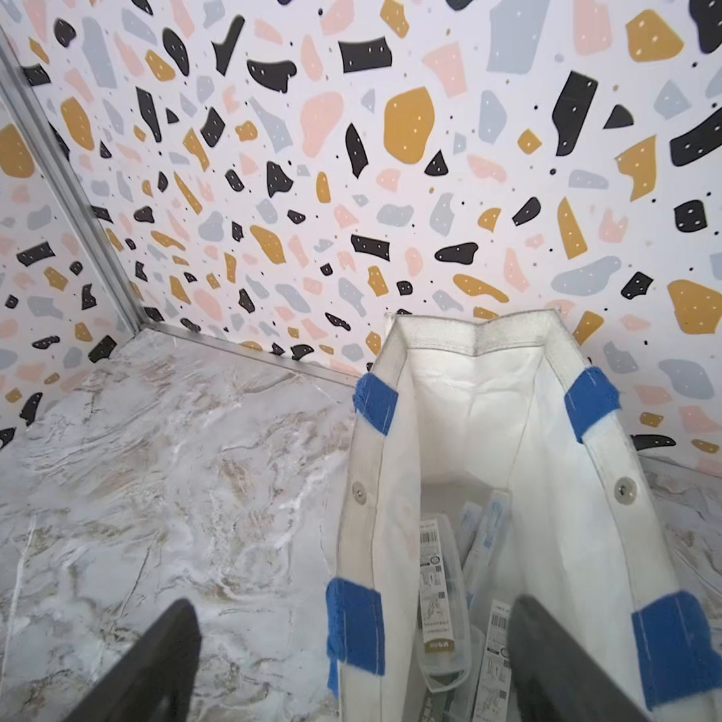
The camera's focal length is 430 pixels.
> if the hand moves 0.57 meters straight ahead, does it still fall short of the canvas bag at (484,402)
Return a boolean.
false
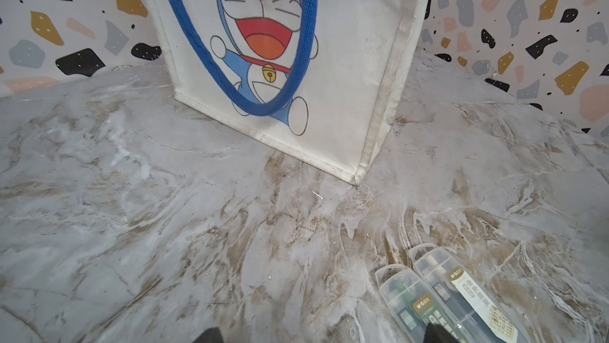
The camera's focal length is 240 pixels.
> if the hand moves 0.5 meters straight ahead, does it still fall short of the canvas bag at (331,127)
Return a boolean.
false
